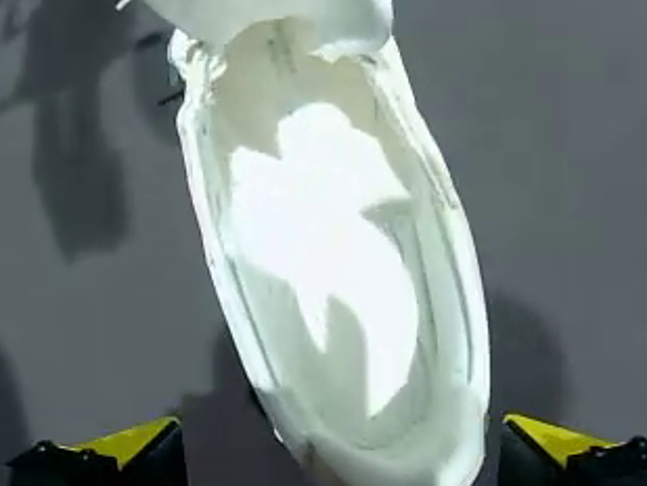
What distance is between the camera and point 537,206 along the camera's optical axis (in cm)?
22.2

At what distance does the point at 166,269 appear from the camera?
22.2cm

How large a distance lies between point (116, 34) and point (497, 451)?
34.1cm

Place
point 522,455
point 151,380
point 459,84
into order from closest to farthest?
1. point 522,455
2. point 151,380
3. point 459,84

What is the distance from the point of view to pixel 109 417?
20.8cm

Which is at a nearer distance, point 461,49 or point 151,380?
point 151,380

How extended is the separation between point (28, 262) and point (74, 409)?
91 millimetres

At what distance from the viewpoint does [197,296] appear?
0.718 feet

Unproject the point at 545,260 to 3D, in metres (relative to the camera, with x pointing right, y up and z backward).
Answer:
(0.118, -0.008, -0.217)

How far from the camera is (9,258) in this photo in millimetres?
226

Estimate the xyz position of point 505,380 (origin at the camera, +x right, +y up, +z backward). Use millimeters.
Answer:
(93, -70, -206)

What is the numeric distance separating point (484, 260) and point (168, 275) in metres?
0.163

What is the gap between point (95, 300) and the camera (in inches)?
8.65

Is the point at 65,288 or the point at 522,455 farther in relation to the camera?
the point at 65,288

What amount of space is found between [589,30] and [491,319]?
0.708ft

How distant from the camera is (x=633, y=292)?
211 mm

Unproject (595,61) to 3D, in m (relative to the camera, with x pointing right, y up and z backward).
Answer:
(0.179, 0.124, -0.239)

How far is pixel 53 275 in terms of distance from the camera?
223mm

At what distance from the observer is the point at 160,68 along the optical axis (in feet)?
0.800

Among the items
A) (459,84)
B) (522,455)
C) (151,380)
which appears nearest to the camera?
(522,455)

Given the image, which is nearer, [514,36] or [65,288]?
[65,288]

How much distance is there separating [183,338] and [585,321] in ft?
0.704

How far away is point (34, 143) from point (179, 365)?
6.79 inches
